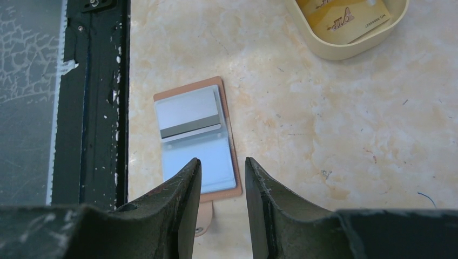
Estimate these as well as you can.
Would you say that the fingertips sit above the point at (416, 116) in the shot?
No

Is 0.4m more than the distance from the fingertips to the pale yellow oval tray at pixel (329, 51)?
Yes

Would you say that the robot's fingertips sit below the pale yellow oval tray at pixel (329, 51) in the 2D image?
Yes

